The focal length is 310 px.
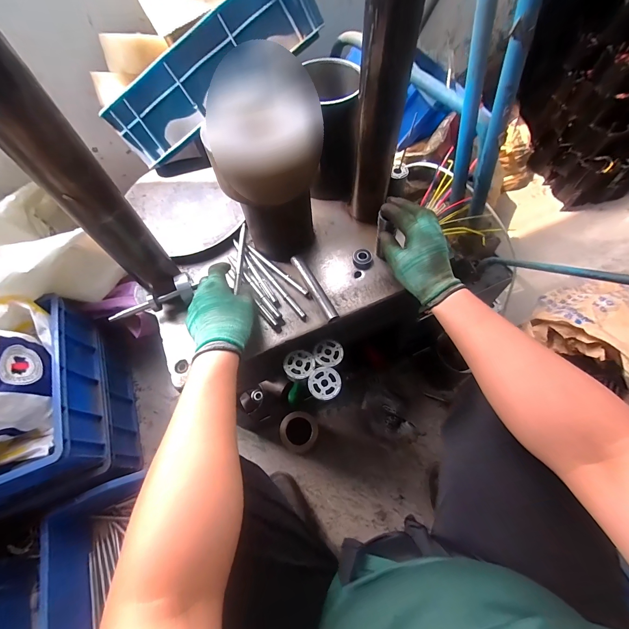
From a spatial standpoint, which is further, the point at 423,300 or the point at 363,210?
the point at 363,210

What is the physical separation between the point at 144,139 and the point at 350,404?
0.781 meters

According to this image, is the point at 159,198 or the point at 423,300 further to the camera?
the point at 159,198

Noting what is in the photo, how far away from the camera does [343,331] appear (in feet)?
2.888

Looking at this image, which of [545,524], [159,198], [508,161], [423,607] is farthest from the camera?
[508,161]

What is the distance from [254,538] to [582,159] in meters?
1.448

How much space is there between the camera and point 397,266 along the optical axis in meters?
0.454

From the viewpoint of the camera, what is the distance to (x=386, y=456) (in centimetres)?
79.5

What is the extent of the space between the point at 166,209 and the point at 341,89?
0.390m

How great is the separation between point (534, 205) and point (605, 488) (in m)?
1.247

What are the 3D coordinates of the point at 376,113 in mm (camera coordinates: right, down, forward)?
(84, -274, 423)

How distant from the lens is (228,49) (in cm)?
55.4

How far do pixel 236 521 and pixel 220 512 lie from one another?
0.96 inches

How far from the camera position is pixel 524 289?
38.72 inches

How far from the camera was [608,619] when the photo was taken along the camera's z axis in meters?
0.309

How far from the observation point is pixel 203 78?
1.872 ft

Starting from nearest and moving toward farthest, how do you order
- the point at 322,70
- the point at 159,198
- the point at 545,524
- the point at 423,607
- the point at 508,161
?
the point at 423,607, the point at 545,524, the point at 322,70, the point at 159,198, the point at 508,161

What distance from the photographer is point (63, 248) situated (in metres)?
0.725

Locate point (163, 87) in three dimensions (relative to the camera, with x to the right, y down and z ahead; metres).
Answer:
(-0.273, -0.411, 0.563)

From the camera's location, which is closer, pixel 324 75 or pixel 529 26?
pixel 529 26

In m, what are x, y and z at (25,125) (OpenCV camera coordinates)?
(-0.260, -0.170, 0.279)

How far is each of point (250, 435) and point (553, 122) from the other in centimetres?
146.5

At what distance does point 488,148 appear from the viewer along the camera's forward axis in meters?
0.498
